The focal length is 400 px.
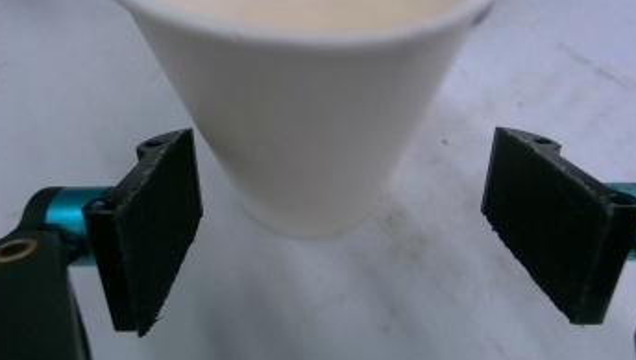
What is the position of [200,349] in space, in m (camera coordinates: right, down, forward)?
(-0.033, 0.047, 0.112)

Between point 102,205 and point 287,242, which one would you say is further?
point 287,242

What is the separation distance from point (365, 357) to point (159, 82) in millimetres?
128

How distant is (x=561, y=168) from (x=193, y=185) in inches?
3.27

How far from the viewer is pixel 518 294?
0.397ft

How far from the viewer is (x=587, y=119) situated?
15.5 cm

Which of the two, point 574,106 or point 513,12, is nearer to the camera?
point 574,106

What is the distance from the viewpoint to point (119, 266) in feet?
0.225

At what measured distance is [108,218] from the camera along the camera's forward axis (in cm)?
6.6

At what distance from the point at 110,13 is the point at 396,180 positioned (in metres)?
0.152

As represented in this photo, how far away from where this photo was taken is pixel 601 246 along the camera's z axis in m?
0.071

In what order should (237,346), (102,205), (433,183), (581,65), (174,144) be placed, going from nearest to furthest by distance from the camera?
(102,205), (174,144), (237,346), (433,183), (581,65)

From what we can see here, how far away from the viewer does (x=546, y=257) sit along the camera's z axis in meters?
0.086

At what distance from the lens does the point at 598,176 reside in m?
0.142

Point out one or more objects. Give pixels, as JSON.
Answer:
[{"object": "single white paper cup", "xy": [317, 130]}]

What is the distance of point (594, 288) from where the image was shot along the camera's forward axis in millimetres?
74

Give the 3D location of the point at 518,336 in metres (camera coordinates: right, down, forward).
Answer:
(0.057, 0.045, 0.115)

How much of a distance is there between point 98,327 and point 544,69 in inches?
7.43
